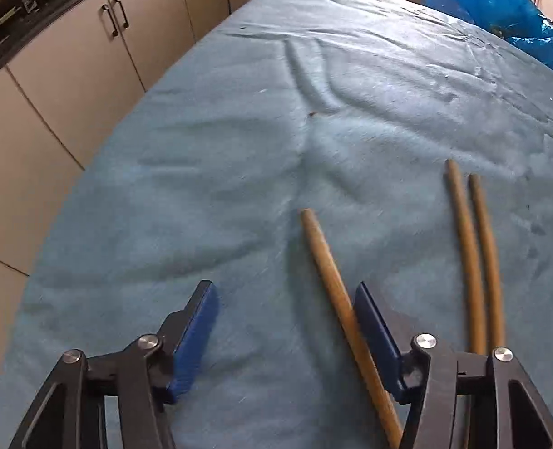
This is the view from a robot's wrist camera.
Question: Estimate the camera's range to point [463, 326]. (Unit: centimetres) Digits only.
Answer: 11.1

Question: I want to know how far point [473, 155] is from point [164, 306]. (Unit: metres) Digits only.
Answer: 0.215

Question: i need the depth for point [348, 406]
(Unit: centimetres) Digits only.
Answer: 10.1

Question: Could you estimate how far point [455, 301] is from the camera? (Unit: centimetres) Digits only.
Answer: 11.7

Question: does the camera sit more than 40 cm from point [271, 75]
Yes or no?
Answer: No.

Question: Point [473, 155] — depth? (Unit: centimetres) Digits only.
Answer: 15.6

